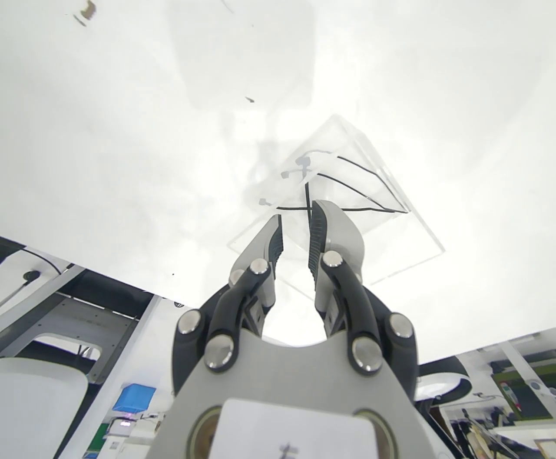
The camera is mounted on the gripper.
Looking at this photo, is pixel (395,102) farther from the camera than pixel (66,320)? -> No.
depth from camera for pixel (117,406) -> 99 in.
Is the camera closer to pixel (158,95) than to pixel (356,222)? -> Yes.
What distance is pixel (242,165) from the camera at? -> 5 in.
